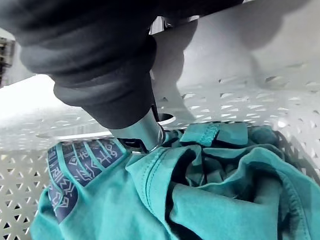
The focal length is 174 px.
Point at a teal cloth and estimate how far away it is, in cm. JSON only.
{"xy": [196, 193], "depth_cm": 9.7}
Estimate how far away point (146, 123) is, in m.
0.079
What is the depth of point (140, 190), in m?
0.116
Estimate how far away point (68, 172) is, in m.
0.178
